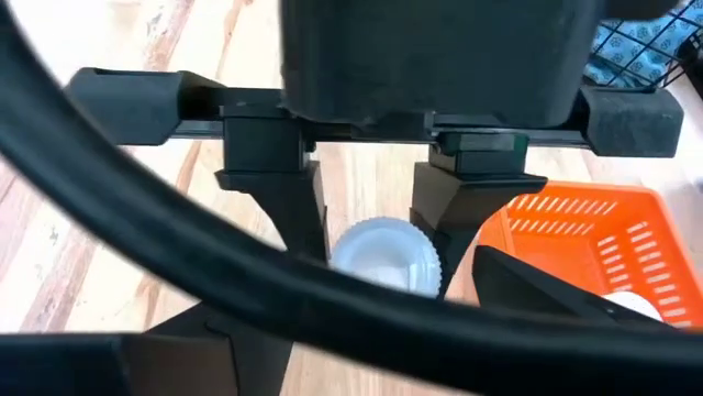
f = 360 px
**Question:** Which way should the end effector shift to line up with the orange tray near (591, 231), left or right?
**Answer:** right

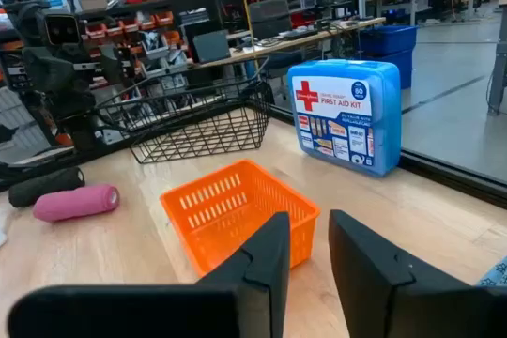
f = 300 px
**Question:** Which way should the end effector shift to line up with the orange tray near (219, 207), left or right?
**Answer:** left

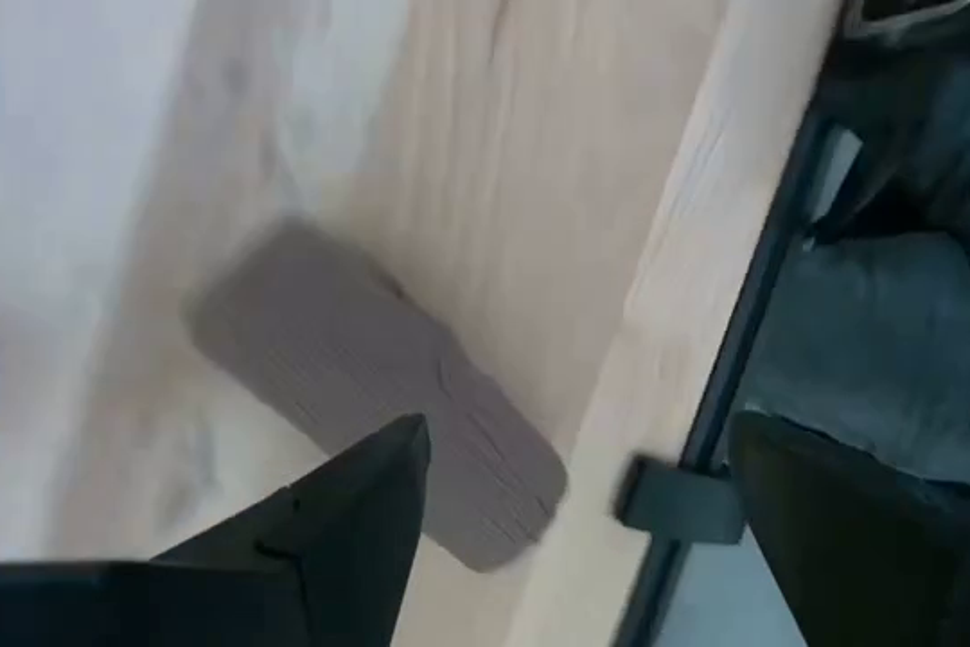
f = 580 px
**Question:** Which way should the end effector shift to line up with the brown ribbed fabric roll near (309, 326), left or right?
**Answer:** left

